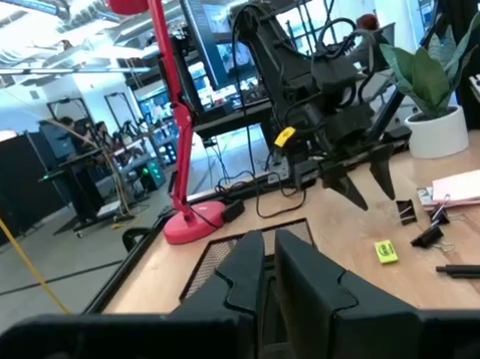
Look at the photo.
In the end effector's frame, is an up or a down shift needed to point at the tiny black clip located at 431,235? The gripper should go down.
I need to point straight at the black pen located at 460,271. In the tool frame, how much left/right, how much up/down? Shift 0.213 m right and 0.135 m down.
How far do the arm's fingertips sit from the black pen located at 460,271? 0.307 m in a straight line.
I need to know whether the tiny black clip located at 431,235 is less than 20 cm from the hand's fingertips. no
